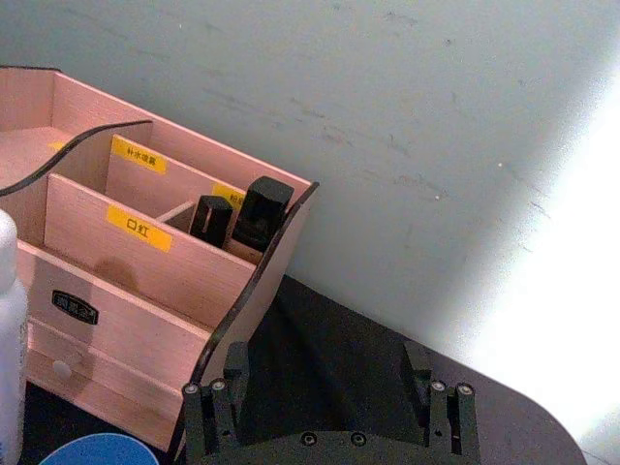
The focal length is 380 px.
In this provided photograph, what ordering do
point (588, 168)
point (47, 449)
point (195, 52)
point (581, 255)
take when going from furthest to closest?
1. point (195, 52)
2. point (581, 255)
3. point (588, 168)
4. point (47, 449)

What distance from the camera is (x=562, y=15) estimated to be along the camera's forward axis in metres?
0.31

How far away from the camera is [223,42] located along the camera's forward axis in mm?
388

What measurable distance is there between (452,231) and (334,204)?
12.6cm

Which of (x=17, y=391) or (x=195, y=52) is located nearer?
(x=17, y=391)

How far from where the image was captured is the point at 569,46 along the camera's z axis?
31.2 centimetres

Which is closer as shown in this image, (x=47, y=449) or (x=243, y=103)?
(x=47, y=449)

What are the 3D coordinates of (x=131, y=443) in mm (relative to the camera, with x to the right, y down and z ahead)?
(-83, 99, 177)

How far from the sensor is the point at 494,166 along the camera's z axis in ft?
1.18

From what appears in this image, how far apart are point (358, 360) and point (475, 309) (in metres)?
0.15

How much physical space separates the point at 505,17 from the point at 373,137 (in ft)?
0.48

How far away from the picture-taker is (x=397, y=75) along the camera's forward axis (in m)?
0.35

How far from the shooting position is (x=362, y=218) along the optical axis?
1.353 feet

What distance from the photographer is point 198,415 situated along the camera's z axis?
125 millimetres

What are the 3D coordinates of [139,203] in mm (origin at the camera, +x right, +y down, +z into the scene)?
(-143, -24, 321)

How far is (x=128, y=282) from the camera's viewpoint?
275 mm

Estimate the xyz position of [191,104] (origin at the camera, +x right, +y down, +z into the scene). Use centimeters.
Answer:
(-12.9, -14.3, 42.2)

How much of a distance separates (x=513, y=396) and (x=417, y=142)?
0.29 metres

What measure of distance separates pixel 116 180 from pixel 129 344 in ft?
0.52

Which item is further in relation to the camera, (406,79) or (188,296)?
(406,79)

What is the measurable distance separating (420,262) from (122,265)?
0.29 metres

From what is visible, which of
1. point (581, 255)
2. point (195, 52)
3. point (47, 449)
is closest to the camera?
point (47, 449)

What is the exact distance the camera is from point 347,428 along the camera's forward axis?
0.29 meters
